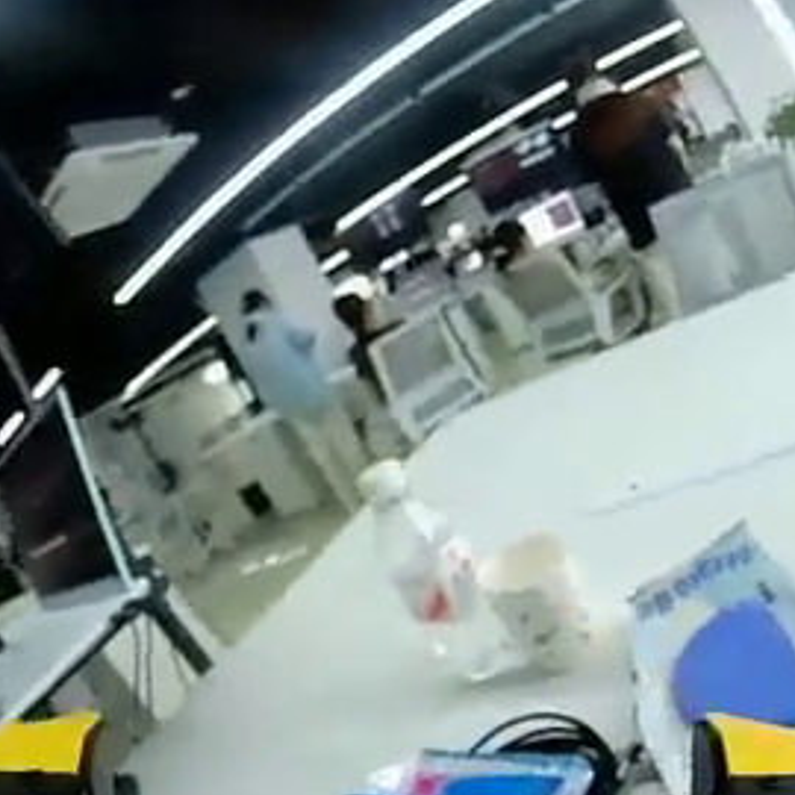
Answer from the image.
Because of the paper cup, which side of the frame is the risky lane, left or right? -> right
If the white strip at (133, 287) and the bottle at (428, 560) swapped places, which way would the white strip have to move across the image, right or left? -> right
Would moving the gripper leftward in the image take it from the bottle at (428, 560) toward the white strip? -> yes
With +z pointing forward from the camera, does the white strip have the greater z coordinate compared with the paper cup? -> yes
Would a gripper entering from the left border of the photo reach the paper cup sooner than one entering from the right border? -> no
